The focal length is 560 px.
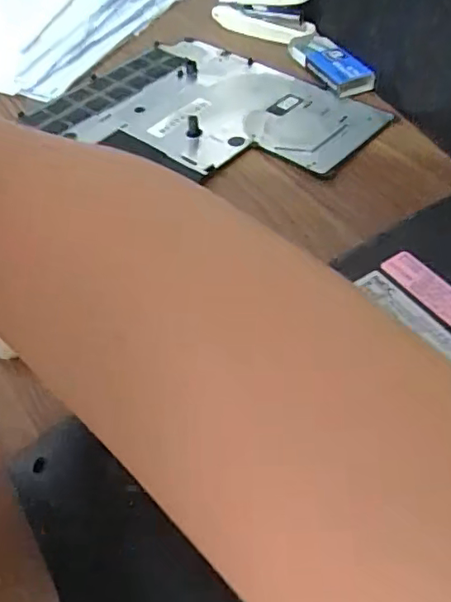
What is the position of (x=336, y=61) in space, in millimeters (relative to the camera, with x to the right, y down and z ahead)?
(83, -179, 413)

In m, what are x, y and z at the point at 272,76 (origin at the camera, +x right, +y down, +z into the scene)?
(0.036, -0.173, 0.426)

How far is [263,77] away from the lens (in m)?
0.427

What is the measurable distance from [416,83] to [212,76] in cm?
15.9

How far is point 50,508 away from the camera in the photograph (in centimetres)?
20.8

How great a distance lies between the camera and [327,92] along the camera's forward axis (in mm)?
407

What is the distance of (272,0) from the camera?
0.443 meters

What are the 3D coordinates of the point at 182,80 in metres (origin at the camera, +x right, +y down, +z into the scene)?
(-0.033, -0.172, 0.432)

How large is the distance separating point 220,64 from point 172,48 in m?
0.048

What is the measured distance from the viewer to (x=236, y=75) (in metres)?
0.426

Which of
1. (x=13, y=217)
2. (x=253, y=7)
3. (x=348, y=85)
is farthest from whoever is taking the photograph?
(x=253, y=7)

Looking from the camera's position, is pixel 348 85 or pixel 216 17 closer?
pixel 348 85

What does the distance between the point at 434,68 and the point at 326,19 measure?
0.309 ft

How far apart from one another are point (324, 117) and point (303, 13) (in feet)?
0.380

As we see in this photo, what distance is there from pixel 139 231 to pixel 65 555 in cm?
12.2

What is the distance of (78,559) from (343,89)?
1.134 feet

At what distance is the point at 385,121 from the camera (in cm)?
38.2

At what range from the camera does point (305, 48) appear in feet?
1.432

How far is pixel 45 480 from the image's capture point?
213 mm

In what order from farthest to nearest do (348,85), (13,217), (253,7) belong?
(253,7)
(348,85)
(13,217)

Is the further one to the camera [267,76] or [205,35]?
[205,35]

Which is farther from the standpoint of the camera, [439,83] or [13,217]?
[439,83]

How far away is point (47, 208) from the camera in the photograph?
0.516 ft
